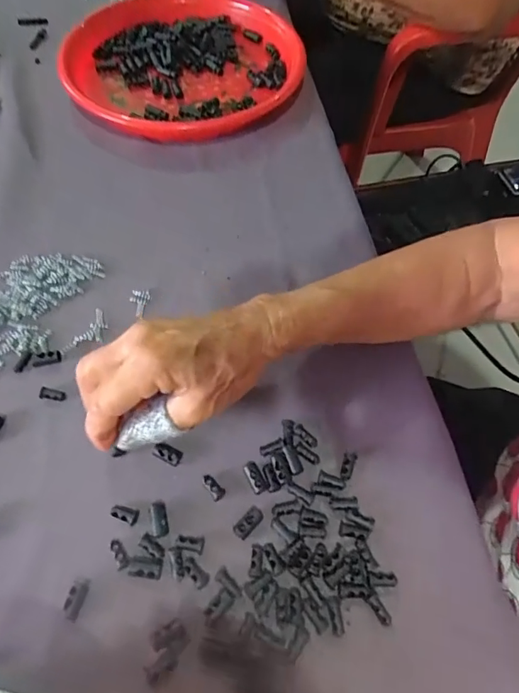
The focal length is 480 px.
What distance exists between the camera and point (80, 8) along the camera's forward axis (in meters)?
0.567

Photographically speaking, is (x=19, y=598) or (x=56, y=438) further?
(x=56, y=438)

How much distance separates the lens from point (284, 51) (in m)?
0.524

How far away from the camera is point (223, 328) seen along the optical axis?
0.275 meters

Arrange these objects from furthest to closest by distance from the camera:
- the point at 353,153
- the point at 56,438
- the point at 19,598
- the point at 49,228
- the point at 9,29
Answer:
the point at 353,153 > the point at 9,29 > the point at 49,228 > the point at 56,438 > the point at 19,598

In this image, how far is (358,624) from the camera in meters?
0.271

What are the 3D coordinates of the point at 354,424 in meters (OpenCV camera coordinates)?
(0.064, 0.053, 0.330)

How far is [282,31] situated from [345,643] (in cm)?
57.0

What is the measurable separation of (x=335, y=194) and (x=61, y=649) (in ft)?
1.244

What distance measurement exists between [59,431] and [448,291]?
0.271 meters

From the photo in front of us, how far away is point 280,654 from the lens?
0.262m

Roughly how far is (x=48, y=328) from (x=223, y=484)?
6.85 inches

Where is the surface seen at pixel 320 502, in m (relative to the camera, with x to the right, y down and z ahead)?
(0.038, 0.097, 0.302)

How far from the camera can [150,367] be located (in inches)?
10.09

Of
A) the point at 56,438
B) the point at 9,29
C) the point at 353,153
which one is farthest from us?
the point at 353,153

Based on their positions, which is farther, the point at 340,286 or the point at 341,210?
the point at 341,210

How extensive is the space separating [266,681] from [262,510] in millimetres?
86

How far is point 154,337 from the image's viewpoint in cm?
26.7

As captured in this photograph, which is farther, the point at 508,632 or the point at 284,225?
the point at 284,225

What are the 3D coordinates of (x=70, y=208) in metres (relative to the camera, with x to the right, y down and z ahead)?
(-0.164, -0.121, 0.410)

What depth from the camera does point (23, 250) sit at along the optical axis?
0.388m

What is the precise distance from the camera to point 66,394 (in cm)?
32.8

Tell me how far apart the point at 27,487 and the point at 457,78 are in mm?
754
